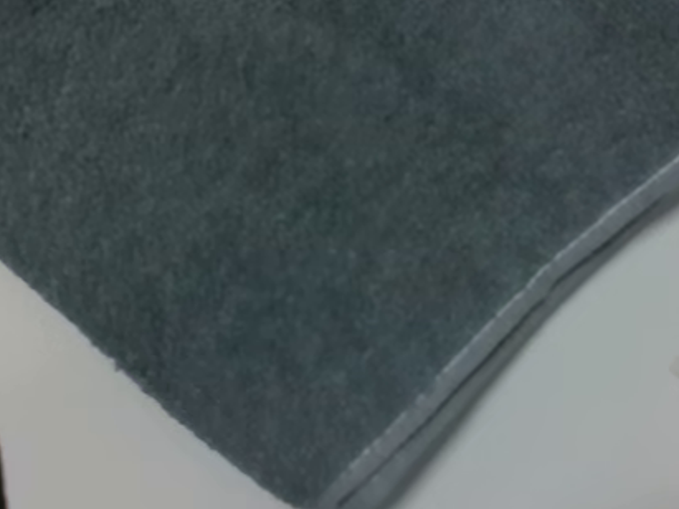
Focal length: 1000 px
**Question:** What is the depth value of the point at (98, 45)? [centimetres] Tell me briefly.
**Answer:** 25.3 cm from the camera.

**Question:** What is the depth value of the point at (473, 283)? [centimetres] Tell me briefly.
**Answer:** 26.5 cm from the camera.

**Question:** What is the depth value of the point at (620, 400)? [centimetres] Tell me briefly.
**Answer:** 28.1 cm from the camera.

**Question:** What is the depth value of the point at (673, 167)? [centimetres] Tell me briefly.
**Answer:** 25.7 cm from the camera.

